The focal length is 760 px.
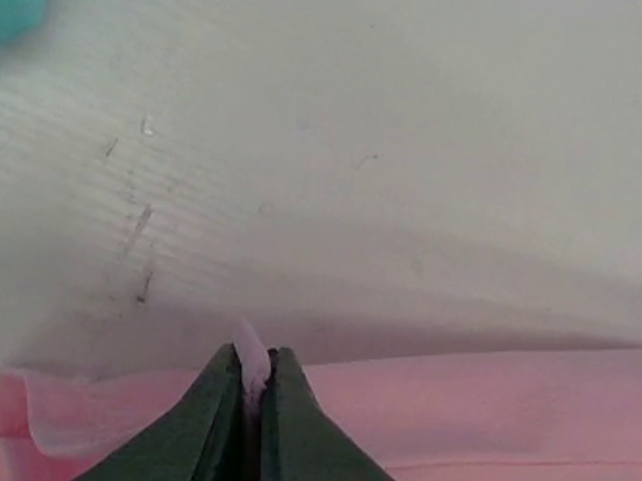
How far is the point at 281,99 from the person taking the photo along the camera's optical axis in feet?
0.780

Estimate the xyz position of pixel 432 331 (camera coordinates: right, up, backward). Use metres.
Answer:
(0.038, -0.031, -0.259)

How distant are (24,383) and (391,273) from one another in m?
0.119

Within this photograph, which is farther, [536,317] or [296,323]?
[536,317]

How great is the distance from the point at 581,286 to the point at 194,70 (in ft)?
0.520

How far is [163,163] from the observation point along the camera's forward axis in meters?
0.225

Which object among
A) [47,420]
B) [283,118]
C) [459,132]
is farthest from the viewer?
[459,132]

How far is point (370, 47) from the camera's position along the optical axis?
24.8 cm

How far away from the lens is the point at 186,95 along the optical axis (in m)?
0.227

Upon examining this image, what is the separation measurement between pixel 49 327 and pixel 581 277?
186 mm

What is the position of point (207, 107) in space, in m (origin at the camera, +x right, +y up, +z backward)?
(-0.034, 0.040, -0.230)

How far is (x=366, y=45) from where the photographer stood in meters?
0.247

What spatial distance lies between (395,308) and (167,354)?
0.077 metres

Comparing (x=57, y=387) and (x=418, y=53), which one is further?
(x=418, y=53)

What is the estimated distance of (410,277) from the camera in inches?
10.07

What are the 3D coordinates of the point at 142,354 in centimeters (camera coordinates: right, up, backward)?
(-5.4, -3.4, -22.5)

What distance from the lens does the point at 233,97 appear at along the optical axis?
232 mm

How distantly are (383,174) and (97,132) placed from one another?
3.60 inches

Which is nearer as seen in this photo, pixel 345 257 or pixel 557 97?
pixel 345 257

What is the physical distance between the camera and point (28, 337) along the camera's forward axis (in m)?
0.213

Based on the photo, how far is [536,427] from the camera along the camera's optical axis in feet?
0.860

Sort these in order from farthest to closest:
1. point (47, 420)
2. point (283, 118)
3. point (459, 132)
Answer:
point (459, 132)
point (283, 118)
point (47, 420)

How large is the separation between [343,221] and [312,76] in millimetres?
47
